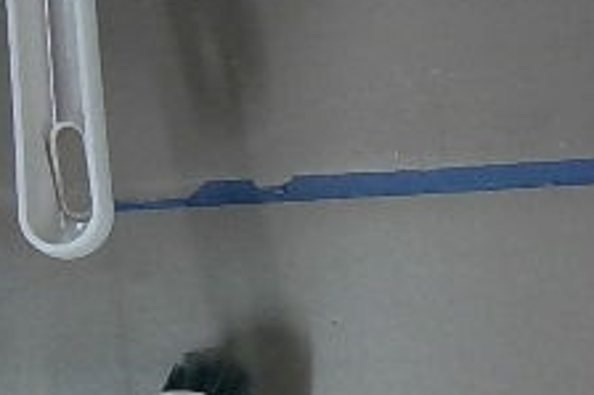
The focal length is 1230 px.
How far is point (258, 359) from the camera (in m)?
0.515
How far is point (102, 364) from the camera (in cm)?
52.2
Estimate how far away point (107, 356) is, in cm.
52.1
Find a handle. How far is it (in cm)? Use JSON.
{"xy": [62, 163], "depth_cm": 43.5}
